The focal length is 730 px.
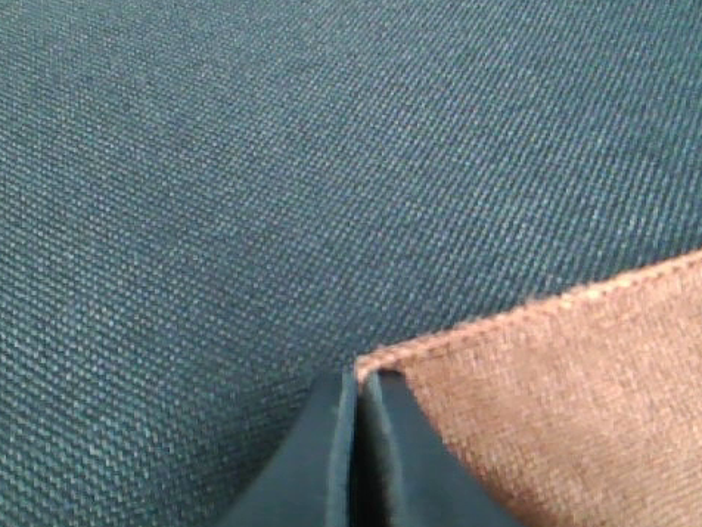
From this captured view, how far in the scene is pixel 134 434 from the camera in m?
0.126

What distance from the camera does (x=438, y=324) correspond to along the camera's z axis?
5.12 inches

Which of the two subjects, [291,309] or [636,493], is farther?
[291,309]

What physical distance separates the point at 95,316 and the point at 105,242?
17 millimetres

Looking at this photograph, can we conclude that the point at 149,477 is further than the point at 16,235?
No

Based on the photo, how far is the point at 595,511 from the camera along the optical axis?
11.1 centimetres

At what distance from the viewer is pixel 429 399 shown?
0.120 m

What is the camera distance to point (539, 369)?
0.121m

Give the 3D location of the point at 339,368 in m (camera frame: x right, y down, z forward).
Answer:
(-0.002, 0.018, 0.128)

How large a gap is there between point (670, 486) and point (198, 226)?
96mm

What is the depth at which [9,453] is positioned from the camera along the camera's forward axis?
0.412 ft

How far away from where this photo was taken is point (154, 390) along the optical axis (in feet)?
0.427

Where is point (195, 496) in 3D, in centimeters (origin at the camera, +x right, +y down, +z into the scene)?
(-2.5, 3.8, 12.0)

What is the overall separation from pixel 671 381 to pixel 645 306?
0.043 feet

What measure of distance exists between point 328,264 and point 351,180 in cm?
2.1

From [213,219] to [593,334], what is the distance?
76 millimetres

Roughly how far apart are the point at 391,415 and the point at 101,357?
61 millimetres

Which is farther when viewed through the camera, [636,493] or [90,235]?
[90,235]

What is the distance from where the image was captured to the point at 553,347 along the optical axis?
123 millimetres

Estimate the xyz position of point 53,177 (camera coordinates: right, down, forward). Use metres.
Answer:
(-0.064, -0.019, 0.158)

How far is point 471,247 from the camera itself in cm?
13.9
